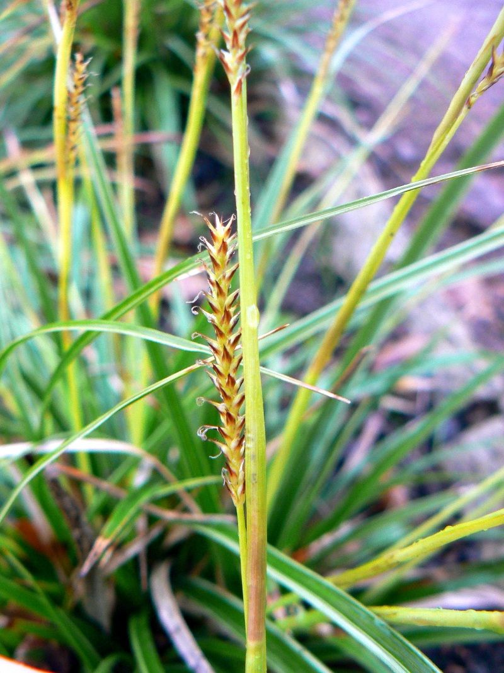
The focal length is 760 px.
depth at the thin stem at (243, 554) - 81 mm
